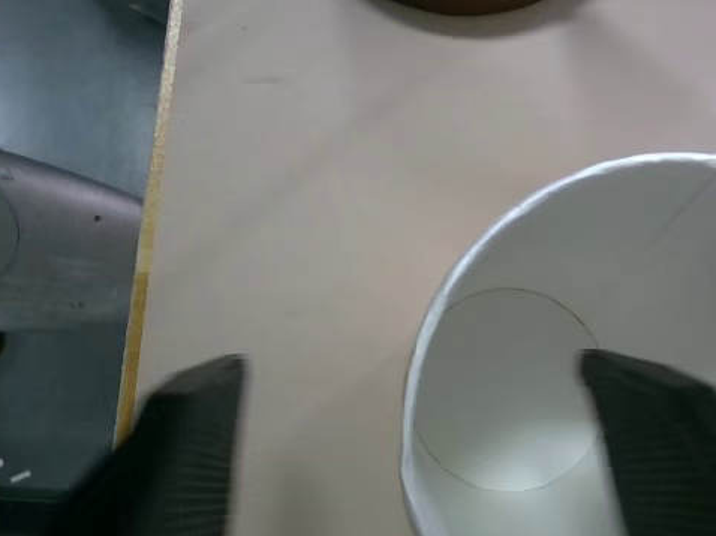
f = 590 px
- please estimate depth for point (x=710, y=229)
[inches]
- around 4.1 in
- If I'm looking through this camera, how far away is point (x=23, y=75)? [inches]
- around 36.0 in
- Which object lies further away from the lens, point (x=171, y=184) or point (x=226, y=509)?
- point (x=171, y=184)
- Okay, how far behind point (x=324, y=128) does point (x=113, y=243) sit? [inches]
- around 5.5 in
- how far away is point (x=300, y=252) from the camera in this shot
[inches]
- around 6.4 in
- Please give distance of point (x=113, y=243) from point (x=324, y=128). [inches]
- around 7.3 in
